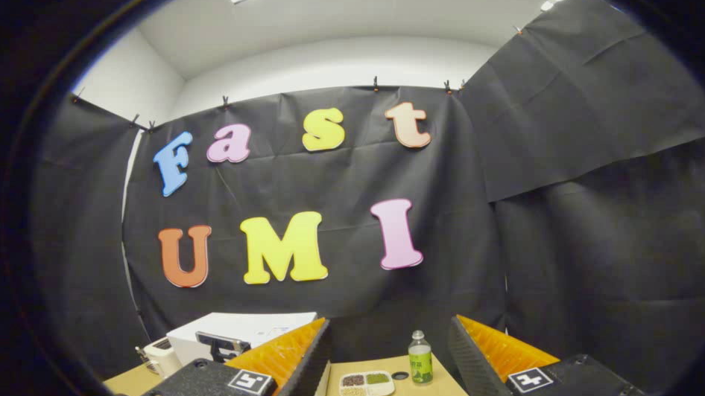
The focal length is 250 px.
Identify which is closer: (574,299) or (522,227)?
(574,299)

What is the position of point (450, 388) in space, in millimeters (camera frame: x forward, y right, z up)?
(389, 244, -566)

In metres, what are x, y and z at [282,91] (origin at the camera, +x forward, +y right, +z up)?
(1.130, -0.386, 0.661)

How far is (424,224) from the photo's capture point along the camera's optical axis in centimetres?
90.0

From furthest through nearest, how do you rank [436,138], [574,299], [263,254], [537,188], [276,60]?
1. [276,60]
2. [436,138]
3. [263,254]
4. [537,188]
5. [574,299]

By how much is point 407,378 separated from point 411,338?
0.291 meters

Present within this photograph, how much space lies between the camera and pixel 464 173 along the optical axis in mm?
966

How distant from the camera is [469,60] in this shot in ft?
4.218

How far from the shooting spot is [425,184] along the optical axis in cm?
94.6

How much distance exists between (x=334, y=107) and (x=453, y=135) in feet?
1.933

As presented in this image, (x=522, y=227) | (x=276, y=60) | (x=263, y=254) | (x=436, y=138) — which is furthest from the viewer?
(x=276, y=60)

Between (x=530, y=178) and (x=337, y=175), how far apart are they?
76.0 centimetres

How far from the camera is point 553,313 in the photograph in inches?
19.59

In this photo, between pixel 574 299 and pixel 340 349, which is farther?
pixel 340 349

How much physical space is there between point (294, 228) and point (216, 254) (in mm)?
371

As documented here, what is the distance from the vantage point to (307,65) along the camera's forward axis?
1314mm

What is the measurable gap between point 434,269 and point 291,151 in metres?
0.831

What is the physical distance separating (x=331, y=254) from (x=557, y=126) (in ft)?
3.176

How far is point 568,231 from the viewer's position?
0.496 metres

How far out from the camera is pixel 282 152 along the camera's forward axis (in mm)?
1013

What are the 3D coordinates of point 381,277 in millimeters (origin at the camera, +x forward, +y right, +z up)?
(835, 106, -334)

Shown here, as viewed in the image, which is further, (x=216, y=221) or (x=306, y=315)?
(x=216, y=221)

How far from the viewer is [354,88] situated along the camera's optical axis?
1.125 meters
